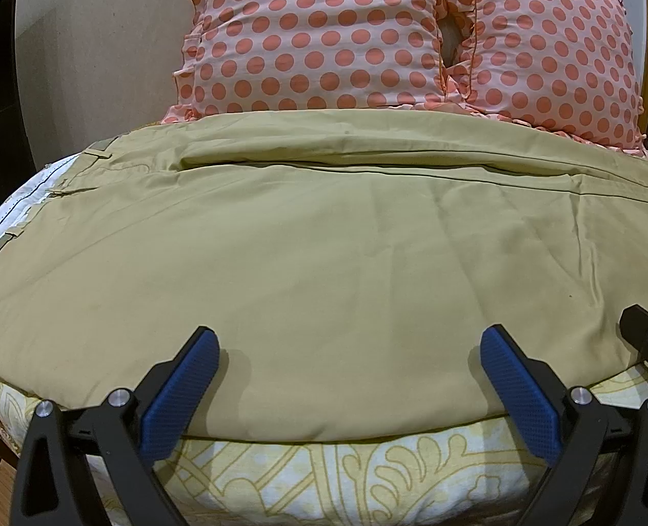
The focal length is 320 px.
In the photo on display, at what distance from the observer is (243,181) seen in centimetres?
22.5

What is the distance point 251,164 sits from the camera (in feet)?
0.831

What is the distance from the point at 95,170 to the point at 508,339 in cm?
40.1

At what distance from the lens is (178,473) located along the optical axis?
0.078 meters

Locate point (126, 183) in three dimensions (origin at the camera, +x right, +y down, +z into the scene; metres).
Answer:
(-0.185, -0.070, 0.245)

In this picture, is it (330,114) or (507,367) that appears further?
(330,114)

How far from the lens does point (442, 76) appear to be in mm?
416

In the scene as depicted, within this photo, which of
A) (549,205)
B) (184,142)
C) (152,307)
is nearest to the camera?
(152,307)

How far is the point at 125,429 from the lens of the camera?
0.057 m

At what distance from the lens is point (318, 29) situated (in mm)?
379

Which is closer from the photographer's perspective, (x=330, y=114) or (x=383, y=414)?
(x=383, y=414)

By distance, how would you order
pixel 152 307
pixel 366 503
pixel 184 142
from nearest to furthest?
pixel 366 503
pixel 152 307
pixel 184 142

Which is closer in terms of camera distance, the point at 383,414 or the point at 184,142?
the point at 383,414

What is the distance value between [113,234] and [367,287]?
0.178 m

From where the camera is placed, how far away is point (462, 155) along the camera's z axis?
0.781 ft

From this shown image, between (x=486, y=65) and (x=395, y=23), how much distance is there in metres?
0.167

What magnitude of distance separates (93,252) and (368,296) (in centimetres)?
17.9

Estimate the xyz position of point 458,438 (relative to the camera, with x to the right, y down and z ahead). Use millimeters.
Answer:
(42, 59, 85)

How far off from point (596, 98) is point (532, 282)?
49.0cm

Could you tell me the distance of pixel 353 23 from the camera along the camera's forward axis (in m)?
0.374

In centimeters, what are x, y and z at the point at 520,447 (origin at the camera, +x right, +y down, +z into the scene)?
(6.3, 6.3, 7.6)

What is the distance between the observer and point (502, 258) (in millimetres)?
146

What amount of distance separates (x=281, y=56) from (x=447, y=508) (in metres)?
0.513
